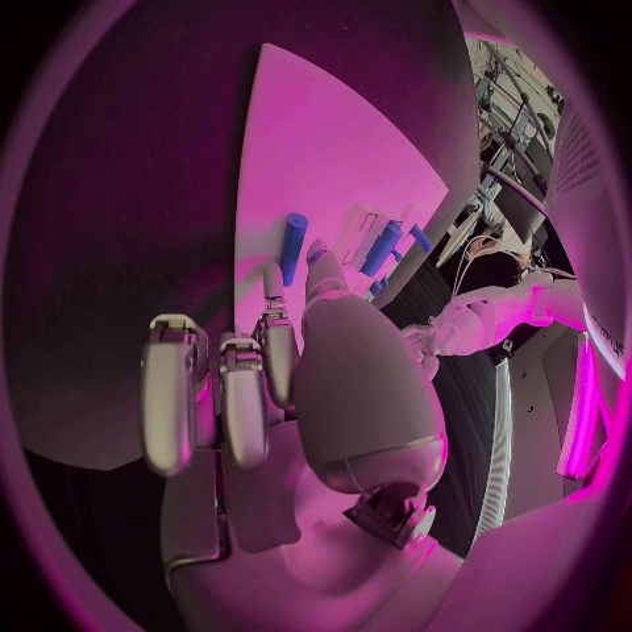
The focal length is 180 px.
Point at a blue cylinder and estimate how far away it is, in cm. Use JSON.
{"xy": [385, 244], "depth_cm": 17.6}
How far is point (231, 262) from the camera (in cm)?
11.3
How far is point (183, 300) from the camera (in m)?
0.106
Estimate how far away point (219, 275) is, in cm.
11.4
